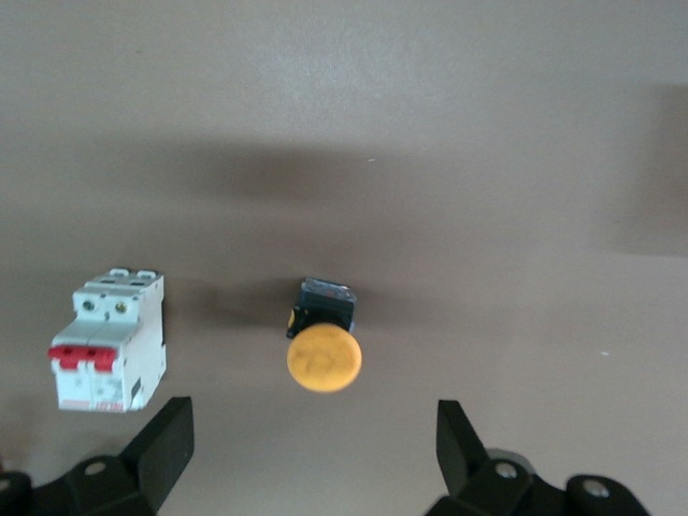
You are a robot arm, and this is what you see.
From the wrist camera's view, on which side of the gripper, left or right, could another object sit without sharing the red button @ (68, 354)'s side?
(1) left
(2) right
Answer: 2
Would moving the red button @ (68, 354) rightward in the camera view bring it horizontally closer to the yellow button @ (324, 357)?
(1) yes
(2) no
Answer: 1
